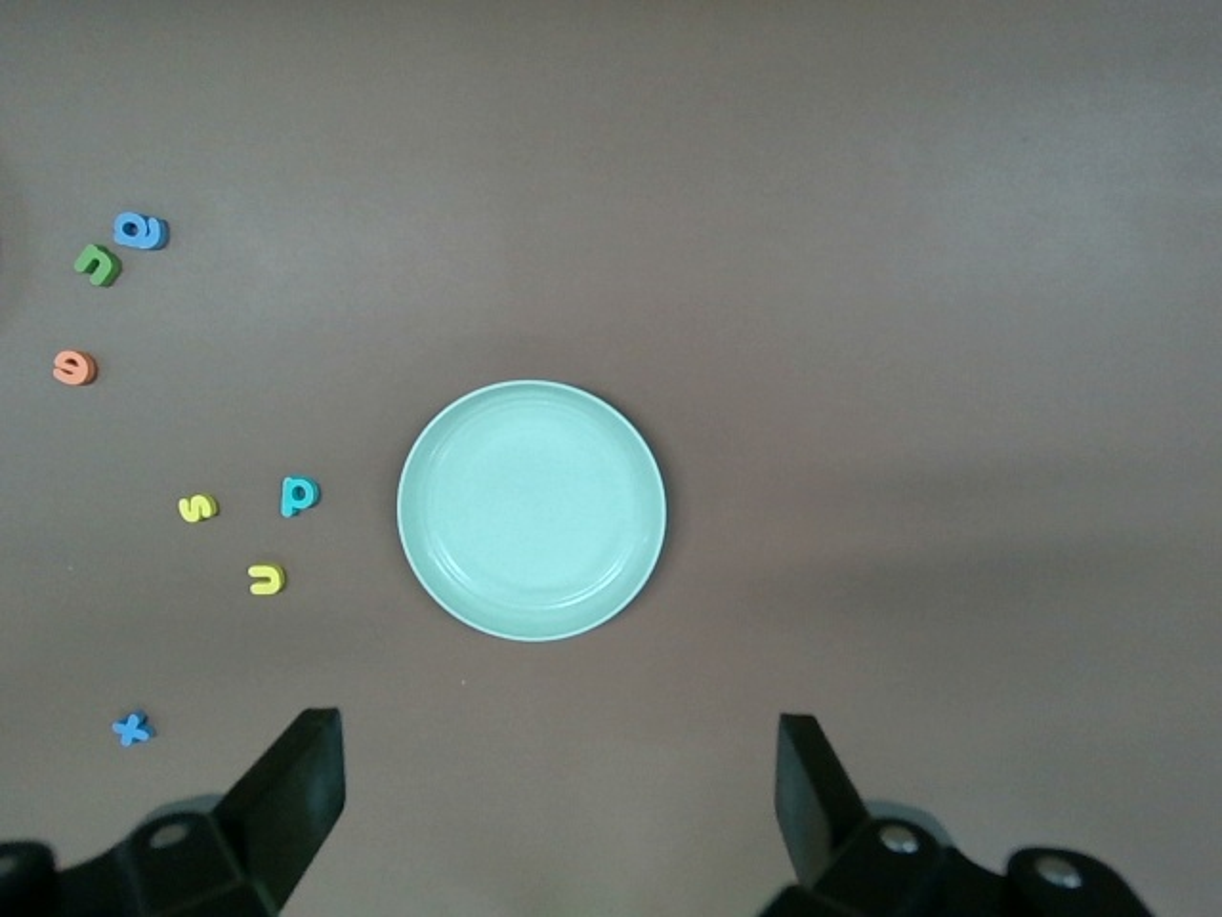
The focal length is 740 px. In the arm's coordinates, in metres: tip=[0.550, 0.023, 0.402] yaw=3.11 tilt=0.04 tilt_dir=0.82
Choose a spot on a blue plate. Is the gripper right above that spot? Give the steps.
Blue plate: at (531, 497)
Going straight down, the gripper lands at: (610, 463)
Offset right in the picture: about -0.060 m
Offset up in the picture: about -0.026 m
Picture right, in the arm's axes = (cos(yaw), sin(yaw)) = (cos(3.11), sin(3.11)) = (-1.000, 0.032)
Picture up, in the arm's axes = (-sin(yaw), cos(yaw)) = (-0.032, -1.000)
Move = offset right * picture right + offset up * picture up = -0.060 * (-1.000, 0.032) + (-0.026) * (-0.032, -1.000) = (0.061, 0.024) m
Goal = tip + move = (0.550, 0.023) + (0.061, 0.024) = (0.611, 0.047) m
Distance to move = sqrt(0.061^2 + 0.024^2) = 0.066 m
Lined up (within 0.02 m)? 0.066 >= 0.02, so no
